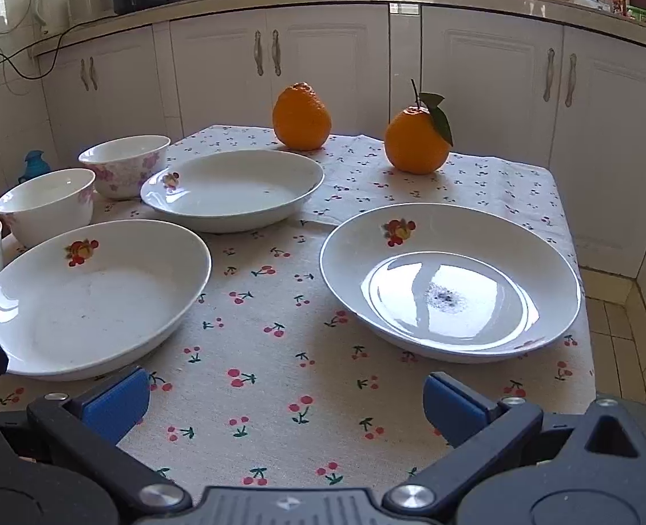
How far off is the spot at column 392, row 52 from whoever took this picture? I need it in cm. Roughly is fine. Just the number.
106
So how far away from us is the spot at column 622, row 174 in this picture? I need it in cm. Roughly is fine. Just the number.
95
From the camera's viewpoint, is the spot at column 532, row 303 closer in than the spot at column 400, row 337?
No
the spot at column 231, row 189 further from lens than the spot at column 514, row 46
No
distance from the spot at column 532, row 303 to the spot at column 514, row 46? I need it in cm. Roughly is fine. Just the number.
93
More than 90 centimeters between the camera and the spot at column 351, row 77?
Yes
